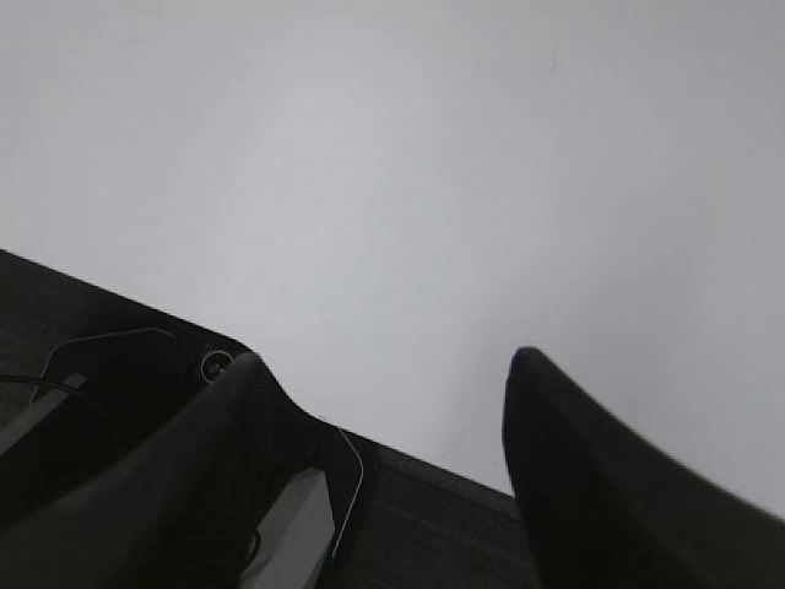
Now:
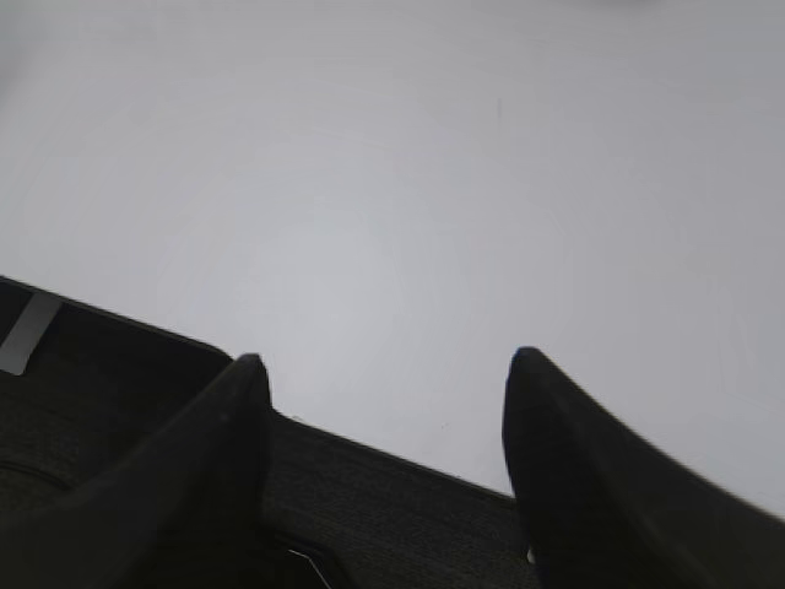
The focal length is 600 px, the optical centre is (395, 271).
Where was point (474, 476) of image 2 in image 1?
[484, 478]
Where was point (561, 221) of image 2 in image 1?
[597, 220]
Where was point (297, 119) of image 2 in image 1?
[311, 68]
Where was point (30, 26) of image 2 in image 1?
out of view
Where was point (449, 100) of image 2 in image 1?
[489, 51]
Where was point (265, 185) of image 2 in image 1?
[278, 156]
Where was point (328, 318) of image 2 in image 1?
[349, 317]
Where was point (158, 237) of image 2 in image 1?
[166, 214]
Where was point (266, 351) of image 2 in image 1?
[289, 349]
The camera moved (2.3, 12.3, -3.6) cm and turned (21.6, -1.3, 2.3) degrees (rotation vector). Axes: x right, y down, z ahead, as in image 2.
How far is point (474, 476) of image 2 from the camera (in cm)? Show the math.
Same point in image 1: (484, 478)
Lens distortion: small
Without the rotation = (484, 478) rotated by (-21.6, 1.3, -2.3) degrees = (537, 782)
Disparity in y = 782 − 476 = 306 px
Pixels from centre = 782 − 271 = 511 px
Depth = (focal length × move down − pixels from centre × move ahead) / disparity = (600 × 12.3 − 511 × (-3.6)) / 306 = (7380 − (-1839.6)) / 306 = 9219.6 / 306 = 30.1 cm
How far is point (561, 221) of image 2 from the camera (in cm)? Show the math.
Same point in image 1: (597, 220)
Lens distortion: small
Without the rotation = (597, 220) rotated by (-21.6, 1.3, -2.3) degrees = (623, 443)
Disparity in y = 443 − 221 = 222 px
Pixels from centre = 443 − 271 = 172 px
Depth = (focal length × move down − pixels from centre × move ahead) / disparity = (600 × 12.3 − 172 × (-3.6)) / 222 = (7380 − (-619.2)) / 222 = 7999.2 / 222 = 36.0 cm
